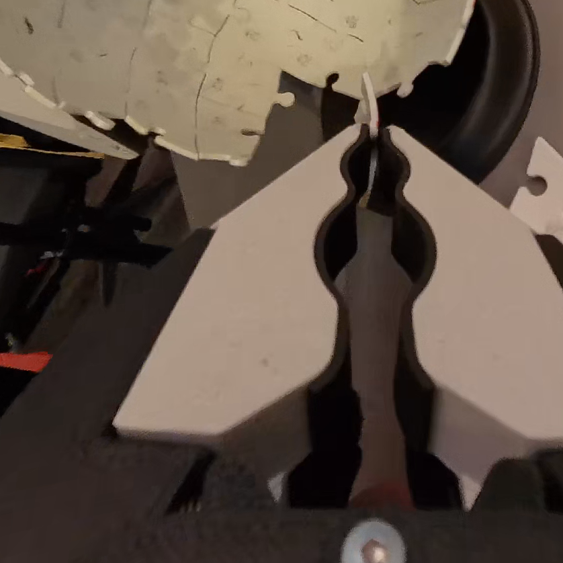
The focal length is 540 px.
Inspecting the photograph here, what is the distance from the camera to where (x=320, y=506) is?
18.6cm

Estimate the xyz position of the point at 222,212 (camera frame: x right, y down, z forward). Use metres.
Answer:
(-0.027, -0.035, 0.267)

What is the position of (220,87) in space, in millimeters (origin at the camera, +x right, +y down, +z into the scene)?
(-20, -65, 176)

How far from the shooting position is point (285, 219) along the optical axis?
9.9 centimetres

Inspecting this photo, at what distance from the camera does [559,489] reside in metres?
0.06

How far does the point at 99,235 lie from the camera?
73.3 cm

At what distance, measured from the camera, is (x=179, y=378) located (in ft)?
0.25

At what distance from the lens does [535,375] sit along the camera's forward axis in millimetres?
69

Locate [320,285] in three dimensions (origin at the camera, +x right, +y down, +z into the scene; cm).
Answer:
(0.7, 0.0, 8.6)

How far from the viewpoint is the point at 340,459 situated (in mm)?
186

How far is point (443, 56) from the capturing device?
127mm

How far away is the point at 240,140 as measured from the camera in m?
0.17
